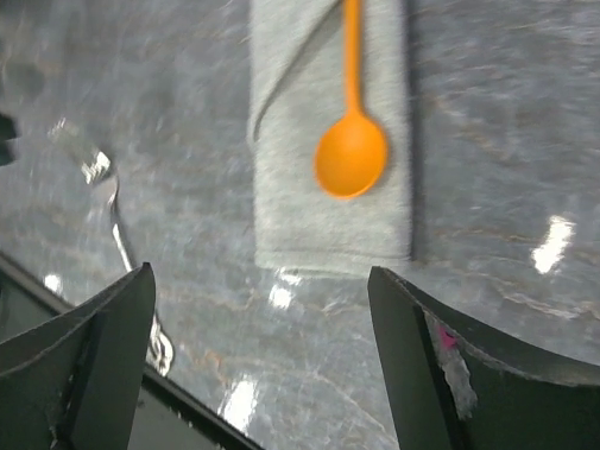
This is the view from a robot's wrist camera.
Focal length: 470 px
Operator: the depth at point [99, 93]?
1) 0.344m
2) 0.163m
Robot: 1)
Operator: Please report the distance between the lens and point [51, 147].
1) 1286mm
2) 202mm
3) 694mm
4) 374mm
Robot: 4)
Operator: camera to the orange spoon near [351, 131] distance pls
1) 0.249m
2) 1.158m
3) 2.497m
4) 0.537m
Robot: 1)
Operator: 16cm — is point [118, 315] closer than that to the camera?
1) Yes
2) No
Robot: 1)
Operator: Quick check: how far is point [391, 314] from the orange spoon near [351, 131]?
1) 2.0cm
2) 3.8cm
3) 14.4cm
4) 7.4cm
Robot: 3)
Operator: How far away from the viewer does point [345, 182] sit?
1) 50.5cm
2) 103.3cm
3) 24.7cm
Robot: 3)
